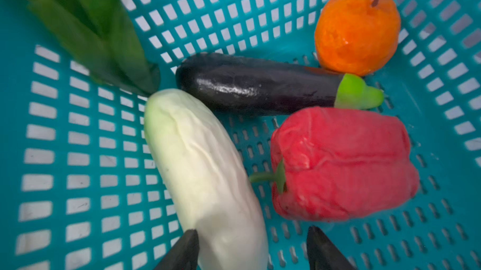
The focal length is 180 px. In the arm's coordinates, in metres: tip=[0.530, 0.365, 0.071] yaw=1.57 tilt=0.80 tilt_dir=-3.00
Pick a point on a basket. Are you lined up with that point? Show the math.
Basket: at (92, 228)
Spot straight below the gripper: (249, 236)
Offset right in the picture ≈ -0.071 m
Offset up in the picture ≈ 0.006 m
Picture right, in the arm's axes = (cos(yaw), sin(yaw)) = (cos(1.57), sin(1.57)) = (0.001, 1.000)
Picture up, in the arm's axes = (-sin(yaw), cos(yaw)) = (-1.000, 0.001)
Move = offset right × picture right + offset up × picture up = -0.071 × (0.001, 1.000) + 0.006 × (-1.000, 0.001) = (-0.006, -0.071) m
New position = tip + move = (0.530, 0.365) + (-0.006, -0.071) = (0.524, 0.294) m
Distance to move = √((-0.006)² + (-0.071)²) = 0.071 m
Lined up (within 0.02 m)? 0.071 ≥ 0.02, so no
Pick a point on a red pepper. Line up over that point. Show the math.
Red pepper: at (351, 173)
Spot straight below the gripper: (249, 236)
Offset right in the picture ≈ 0.052 m
Offset up in the picture ≈ 0.029 m
Picture right, in the arm's axes = (cos(yaw), sin(yaw)) = (cos(1.57), sin(1.57)) = (0.001, 1.000)
Picture up, in the arm's axes = (-sin(yaw), cos(yaw)) = (-1.000, 0.001)
Move = offset right × picture right + offset up × picture up = 0.052 × (0.001, 1.000) + 0.029 × (-1.000, 0.001) = (-0.029, 0.052) m
New position = tip + move = (0.530, 0.365) + (-0.029, 0.052) = (0.501, 0.417) m
Distance to move = √((-0.029)² + 0.052²) = 0.060 m
Lined up already (within 0.02 m)? 0.060 ≥ 0.02, so no
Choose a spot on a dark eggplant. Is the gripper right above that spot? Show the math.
Dark eggplant: at (240, 85)
Spot straight below the gripper: (249, 236)
Offset right in the picture ≈ -0.006 m
Offset up in the picture ≈ 0.091 m
Picture right, in the arm's axes = (cos(yaw), sin(yaw)) = (cos(1.57), sin(1.57)) = (0.001, 1.000)
Picture up, in the arm's axes = (-sin(yaw), cos(yaw)) = (-1.000, 0.001)
Move = offset right × picture right + offset up × picture up = -0.006 × (0.001, 1.000) + 0.091 × (-1.000, 0.001) = (-0.091, -0.006) m
New position = tip + move = (0.530, 0.365) + (-0.091, -0.006) = (0.439, 0.359) m
Distance to move = √((-0.091)² + (-0.006)²) = 0.091 m
Lined up (within 0.02 m)? 0.091 ≥ 0.02, so no
